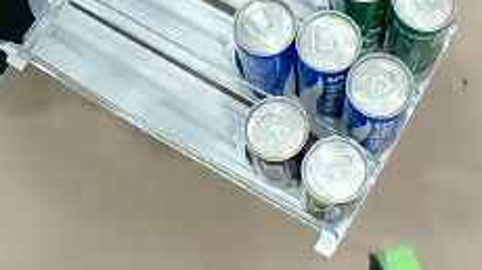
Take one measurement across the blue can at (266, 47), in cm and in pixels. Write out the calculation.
Actual span: about 4.6 cm
Opposite edges: (235, 47), (294, 47)
Apparent span = 294 - 235 = 59 px
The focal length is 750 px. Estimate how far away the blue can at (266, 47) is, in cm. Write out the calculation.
Distance = focal length * actual span / apparent span = 750 * 4.6 / 59 = 58.5 cm
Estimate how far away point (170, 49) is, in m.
0.742
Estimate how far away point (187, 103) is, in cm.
71.9
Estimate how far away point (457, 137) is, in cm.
66.6
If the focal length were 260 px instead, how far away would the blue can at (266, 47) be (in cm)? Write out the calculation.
Distance = focal length * actual span / apparent span = 260 * 4.6 / 59 = 20.3 cm
